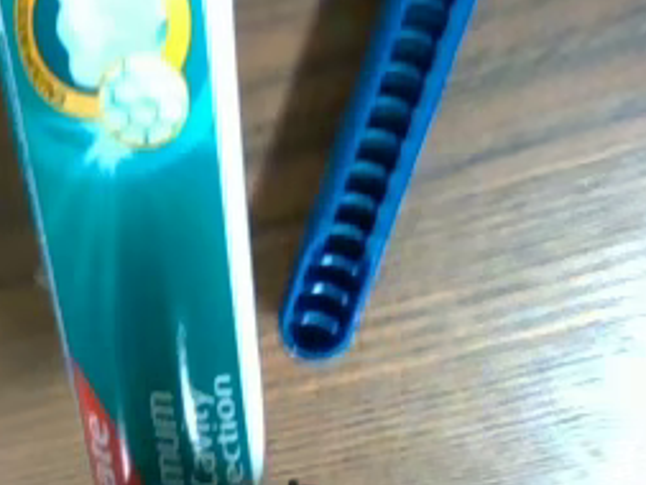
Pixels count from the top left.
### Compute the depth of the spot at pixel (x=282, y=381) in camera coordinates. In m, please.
It's about 0.135 m away.

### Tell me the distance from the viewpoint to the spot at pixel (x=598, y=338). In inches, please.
Roughly 5.4 in.

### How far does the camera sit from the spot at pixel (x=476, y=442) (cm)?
14.1 cm or so.

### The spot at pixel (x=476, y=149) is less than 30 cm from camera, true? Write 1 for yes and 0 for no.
1

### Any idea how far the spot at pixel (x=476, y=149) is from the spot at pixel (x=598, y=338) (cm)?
About 3.6 cm apart.

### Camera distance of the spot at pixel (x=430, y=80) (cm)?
Around 11.9 cm.

